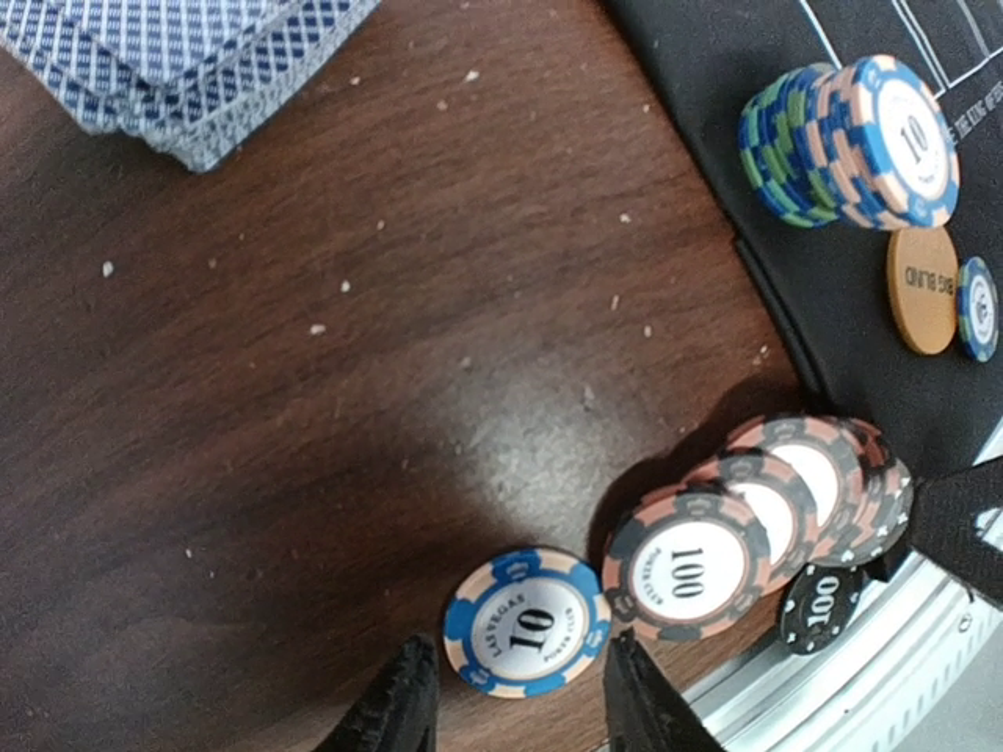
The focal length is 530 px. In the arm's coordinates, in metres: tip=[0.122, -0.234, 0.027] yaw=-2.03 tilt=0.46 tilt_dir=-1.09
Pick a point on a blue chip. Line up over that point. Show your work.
Blue chip: pixel (974, 336)
Spot straight below the gripper: (501, 620)
Error right in the picture ≈ 0.172 m
Error up in the picture ≈ 0.067 m
Picture right, in the arm's axes = (cos(yaw), sin(yaw)) = (cos(-2.03), sin(-2.03)) = (-0.443, -0.896)
Picture up, in the arm's axes = (-sin(yaw), cos(yaw)) = (0.896, -0.443)
Move = error right * picture right + error up * picture up = 0.172 * (-0.443, -0.896) + 0.067 * (0.896, -0.443) = (-0.016, -0.184) m
Target = tip + move = (0.122, -0.234) + (-0.016, -0.184) = (0.106, -0.418) m
Distance to move = sqrt((-0.016)^2 + (-0.184)^2) = 0.185 m
Lined up before moving (within 0.02 m)? 0.185 >= 0.02, so no
